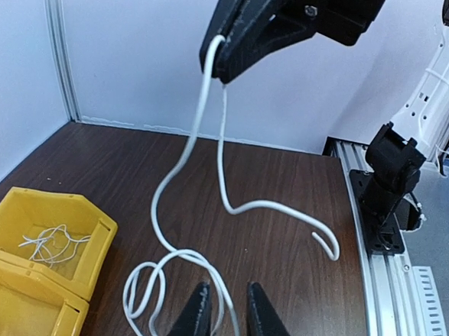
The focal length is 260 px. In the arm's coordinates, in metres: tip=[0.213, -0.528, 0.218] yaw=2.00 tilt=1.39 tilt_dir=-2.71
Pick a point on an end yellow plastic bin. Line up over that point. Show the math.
End yellow plastic bin: at (26, 211)
Where the gripper would land: below the picture
Offset right in the picture ≈ -0.315 m
Offset up in the picture ≈ 0.165 m
Picture right, in the arm's axes = (cos(yaw), sin(yaw)) = (cos(2.00), sin(2.00)) = (-0.416, 0.909)
Picture up, in the arm's axes = (-sin(yaw), cos(yaw)) = (-0.909, -0.416)
Move = offset right × picture right + offset up × picture up = -0.315 × (-0.416, 0.909) + 0.165 × (-0.909, -0.416) = (-0.019, -0.355) m
New position = tip + move = (0.213, -0.528) + (-0.019, -0.355) = (0.194, -0.883) m
Distance to move = √((-0.019)² + (-0.355)²) = 0.356 m
Lined up to begin with (within 0.02 m)? 0.356 ≥ 0.02, so no
